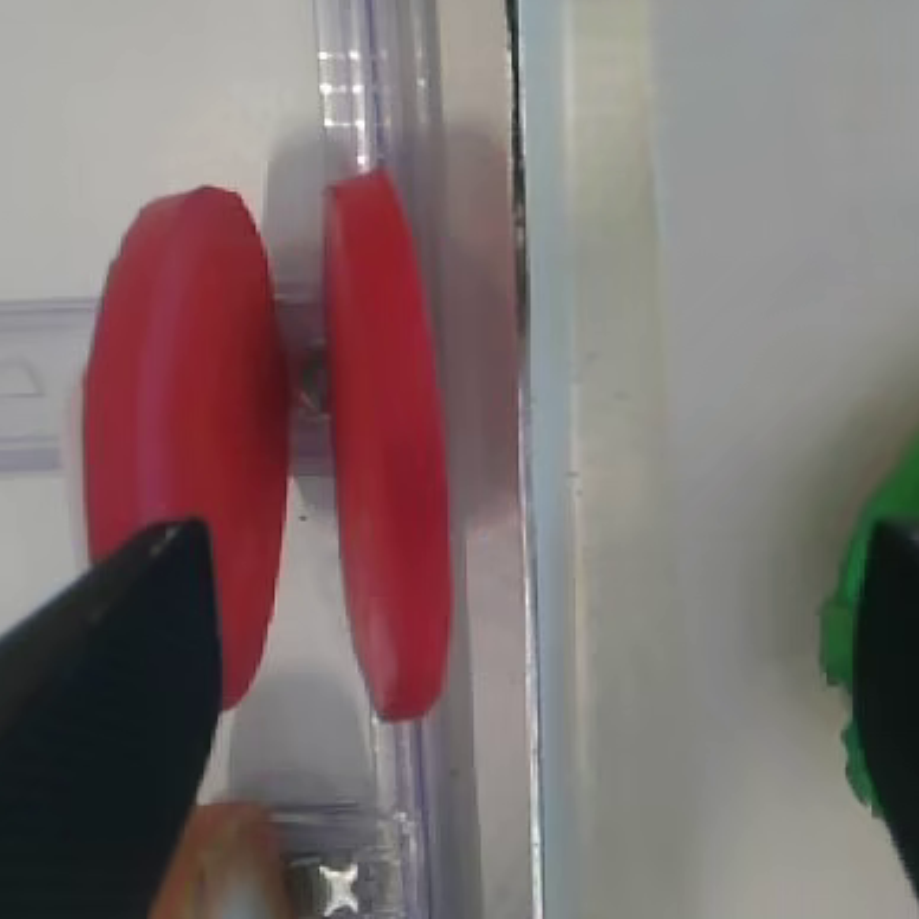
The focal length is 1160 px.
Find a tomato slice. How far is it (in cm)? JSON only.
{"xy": [387, 403], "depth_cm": 14.7}
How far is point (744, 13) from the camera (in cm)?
21.2
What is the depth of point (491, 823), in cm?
25.0
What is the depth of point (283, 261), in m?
0.222
